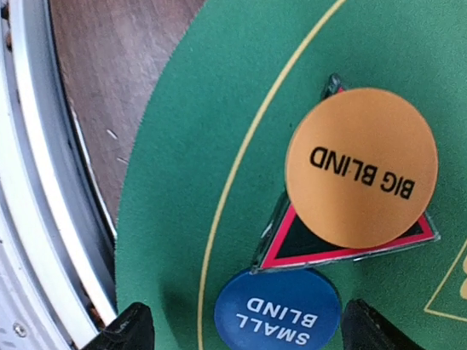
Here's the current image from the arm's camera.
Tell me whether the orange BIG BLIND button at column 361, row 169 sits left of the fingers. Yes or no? No
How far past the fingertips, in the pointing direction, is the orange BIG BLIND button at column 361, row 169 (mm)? 8 millimetres
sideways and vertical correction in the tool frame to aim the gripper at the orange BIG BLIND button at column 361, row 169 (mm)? Right 32 millimetres / up 55 millimetres
